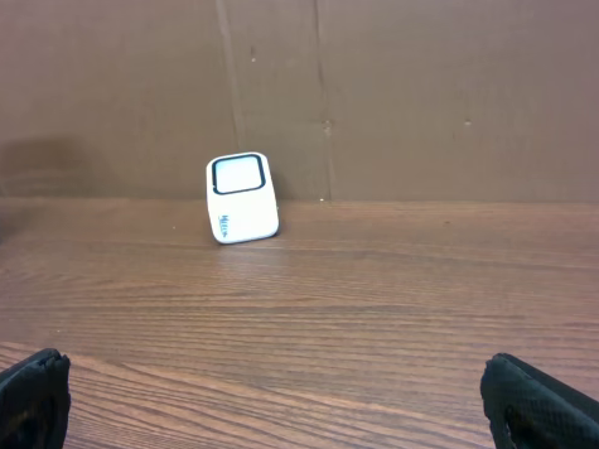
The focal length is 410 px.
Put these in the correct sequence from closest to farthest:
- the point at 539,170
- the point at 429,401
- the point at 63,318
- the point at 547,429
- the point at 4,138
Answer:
the point at 547,429 → the point at 429,401 → the point at 63,318 → the point at 539,170 → the point at 4,138

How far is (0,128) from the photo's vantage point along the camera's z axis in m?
0.810

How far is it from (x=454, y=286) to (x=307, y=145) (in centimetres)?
31.3

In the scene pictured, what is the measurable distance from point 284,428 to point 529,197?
1.510 feet

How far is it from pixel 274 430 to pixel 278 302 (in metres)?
0.151

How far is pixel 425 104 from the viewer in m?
0.548

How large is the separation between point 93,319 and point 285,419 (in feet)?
0.818

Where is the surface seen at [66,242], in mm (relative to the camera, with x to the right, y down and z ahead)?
(-357, 28, 613)

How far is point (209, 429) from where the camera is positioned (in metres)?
0.295

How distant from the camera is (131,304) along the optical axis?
1.466ft

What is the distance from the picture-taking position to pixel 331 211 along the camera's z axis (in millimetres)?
610

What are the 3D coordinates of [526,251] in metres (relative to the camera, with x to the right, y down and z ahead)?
(0.252, 0.030, 0.460)

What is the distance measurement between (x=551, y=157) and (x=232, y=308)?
1.459ft

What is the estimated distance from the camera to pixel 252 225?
541 millimetres

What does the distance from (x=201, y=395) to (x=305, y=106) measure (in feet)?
1.387

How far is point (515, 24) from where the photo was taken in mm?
480

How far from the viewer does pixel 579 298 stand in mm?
380

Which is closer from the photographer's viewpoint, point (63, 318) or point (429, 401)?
point (429, 401)

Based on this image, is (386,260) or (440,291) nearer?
(440,291)

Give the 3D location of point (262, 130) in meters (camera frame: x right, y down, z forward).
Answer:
(-0.057, -0.146, 0.635)

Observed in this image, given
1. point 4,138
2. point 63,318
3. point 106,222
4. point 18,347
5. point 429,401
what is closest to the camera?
point 429,401

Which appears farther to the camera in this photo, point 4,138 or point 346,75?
point 4,138

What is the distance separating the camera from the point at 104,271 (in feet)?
1.701
